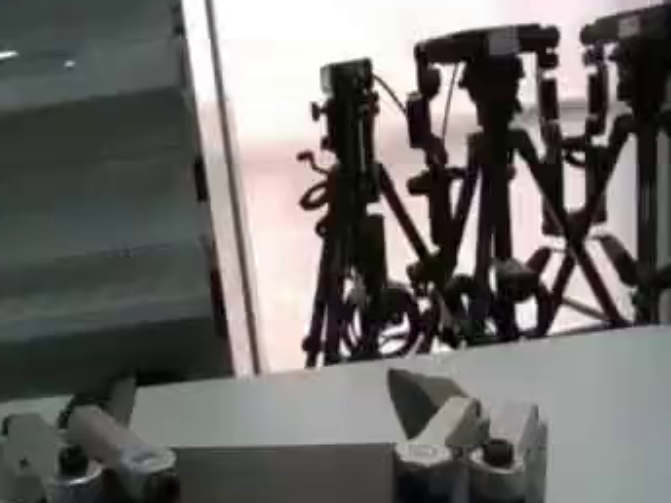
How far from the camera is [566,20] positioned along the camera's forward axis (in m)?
1.600

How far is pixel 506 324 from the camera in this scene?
1.227m

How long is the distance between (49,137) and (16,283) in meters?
0.313

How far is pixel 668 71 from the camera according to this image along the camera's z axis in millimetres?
1192

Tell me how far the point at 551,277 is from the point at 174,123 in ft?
2.767

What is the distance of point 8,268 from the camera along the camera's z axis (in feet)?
4.336

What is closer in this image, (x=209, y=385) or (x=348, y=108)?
(x=209, y=385)

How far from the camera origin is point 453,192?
122.9cm

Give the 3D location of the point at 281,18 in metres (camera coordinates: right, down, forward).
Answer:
(-0.127, -0.533, 1.478)

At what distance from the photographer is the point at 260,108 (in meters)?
1.475

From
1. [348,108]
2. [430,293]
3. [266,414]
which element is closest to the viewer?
[266,414]

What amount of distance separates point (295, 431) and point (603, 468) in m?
0.192

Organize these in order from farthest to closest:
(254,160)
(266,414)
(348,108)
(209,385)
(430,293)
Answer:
1. (254,160)
2. (430,293)
3. (348,108)
4. (209,385)
5. (266,414)

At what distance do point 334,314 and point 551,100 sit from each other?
23.06 inches

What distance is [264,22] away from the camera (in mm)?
1475

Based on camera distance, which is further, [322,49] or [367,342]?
[322,49]

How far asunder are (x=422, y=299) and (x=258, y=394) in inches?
28.44

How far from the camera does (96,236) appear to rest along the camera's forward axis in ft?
4.360

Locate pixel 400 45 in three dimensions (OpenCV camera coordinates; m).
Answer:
(0.146, -0.480, 1.544)

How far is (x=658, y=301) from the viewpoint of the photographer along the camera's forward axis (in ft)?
3.992

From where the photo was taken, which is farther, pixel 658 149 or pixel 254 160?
pixel 254 160

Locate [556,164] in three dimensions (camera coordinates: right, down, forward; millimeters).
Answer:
(403, -160, 1259)

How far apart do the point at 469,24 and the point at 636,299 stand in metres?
0.735
